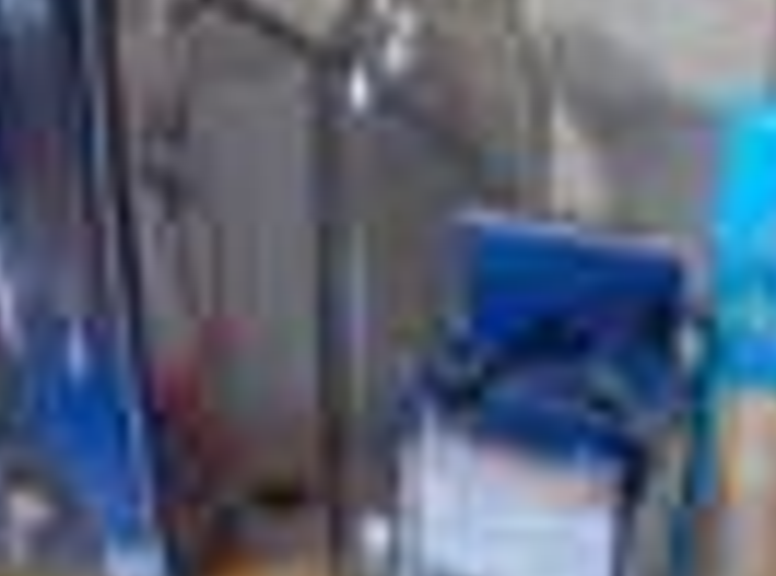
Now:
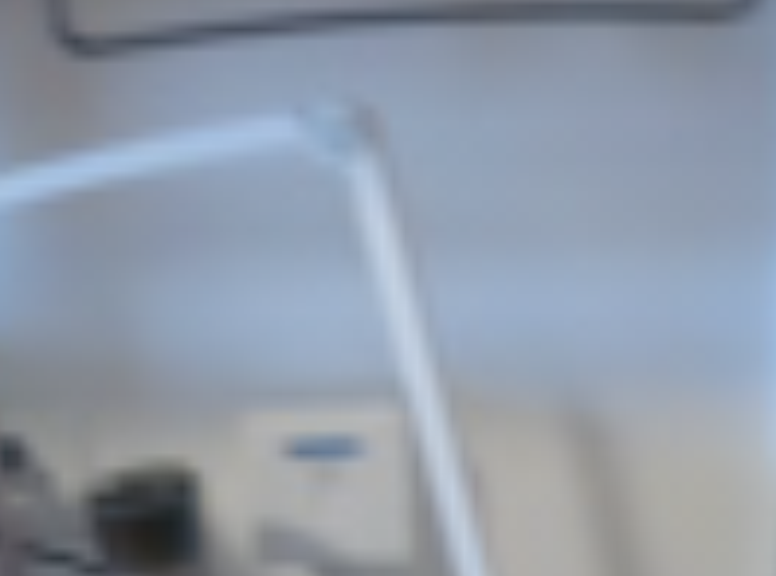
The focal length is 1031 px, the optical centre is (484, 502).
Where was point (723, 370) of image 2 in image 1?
out of view
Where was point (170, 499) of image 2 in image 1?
out of view
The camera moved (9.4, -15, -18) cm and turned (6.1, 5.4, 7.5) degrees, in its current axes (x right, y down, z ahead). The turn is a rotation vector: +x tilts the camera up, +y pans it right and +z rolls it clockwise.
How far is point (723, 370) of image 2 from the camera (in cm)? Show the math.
Same point in image 1: out of view, so can't triangulate
Depth ≈ 60.1 cm
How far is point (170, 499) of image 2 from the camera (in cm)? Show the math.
Same point in image 1: out of view, so can't triangulate
Depth ≈ 44.3 cm
